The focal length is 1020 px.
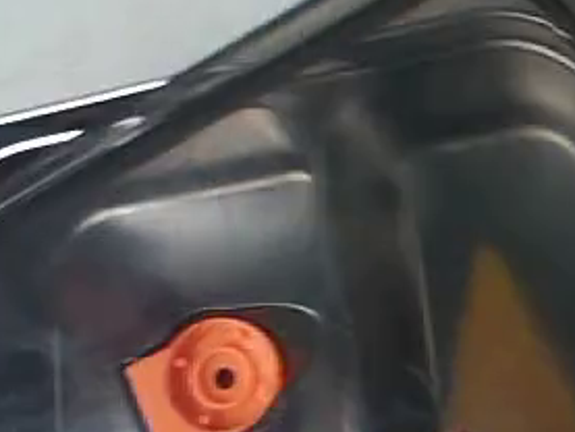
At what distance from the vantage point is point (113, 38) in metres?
0.390

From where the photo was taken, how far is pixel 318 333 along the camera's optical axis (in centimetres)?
27.8

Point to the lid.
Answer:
(252,208)

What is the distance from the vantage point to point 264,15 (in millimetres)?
371

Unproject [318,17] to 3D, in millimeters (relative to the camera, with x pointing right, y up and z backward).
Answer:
(8, 53, -274)

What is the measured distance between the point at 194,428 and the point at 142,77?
0.159m

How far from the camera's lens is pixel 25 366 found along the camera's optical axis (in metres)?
0.299

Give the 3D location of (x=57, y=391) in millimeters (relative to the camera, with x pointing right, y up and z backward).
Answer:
(-64, -49, -297)

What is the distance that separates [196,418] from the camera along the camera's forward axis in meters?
0.266

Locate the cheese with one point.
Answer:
[513,364]

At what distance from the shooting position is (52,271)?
304 millimetres

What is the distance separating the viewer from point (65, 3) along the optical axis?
40.1 centimetres

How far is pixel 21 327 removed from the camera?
0.302 m
